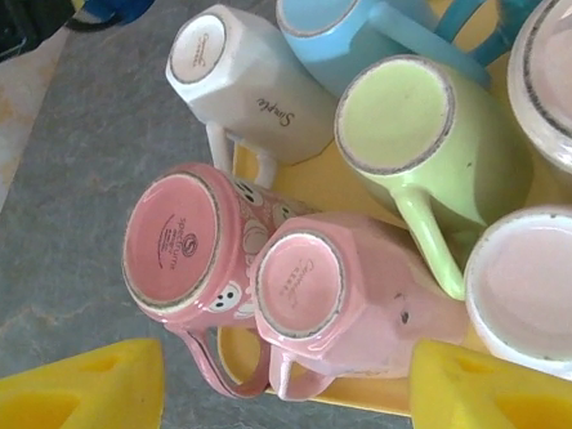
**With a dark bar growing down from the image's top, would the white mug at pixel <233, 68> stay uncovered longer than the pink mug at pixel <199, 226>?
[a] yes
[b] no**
[b] no

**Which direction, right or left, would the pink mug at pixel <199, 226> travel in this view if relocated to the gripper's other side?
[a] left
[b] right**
[b] right

